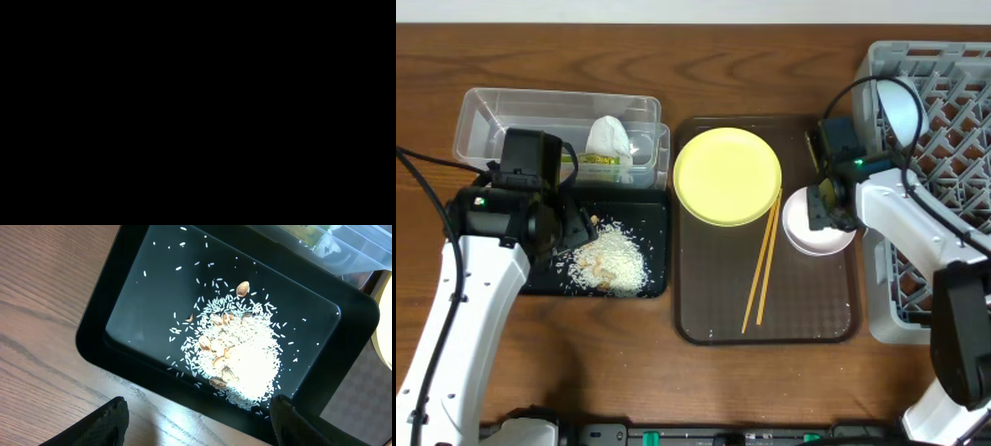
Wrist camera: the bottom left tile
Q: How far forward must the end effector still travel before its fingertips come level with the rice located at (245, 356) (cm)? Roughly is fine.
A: 14 cm
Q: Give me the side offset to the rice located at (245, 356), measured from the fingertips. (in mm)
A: 59 mm to the right
